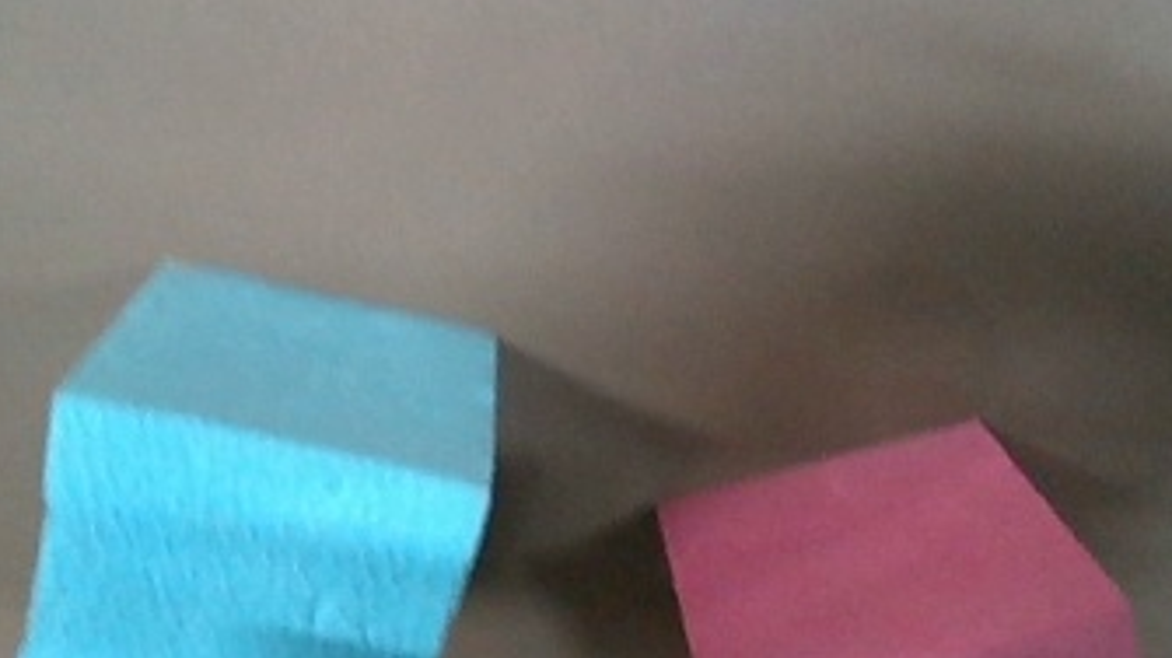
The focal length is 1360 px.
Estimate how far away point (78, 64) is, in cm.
22.1
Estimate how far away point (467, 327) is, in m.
0.23
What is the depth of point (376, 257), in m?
0.23
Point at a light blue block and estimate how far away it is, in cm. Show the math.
Pixel: (257, 593)
Edges: (42, 500), (462, 592)
Size in the image = √((462 − 42)² + (592 − 500)²) = 430 px
Actual size ≈ 5.7 cm
Depth = focal length × actual size / size in the image = 1360 × 5.7 / 430 = 18.0 cm
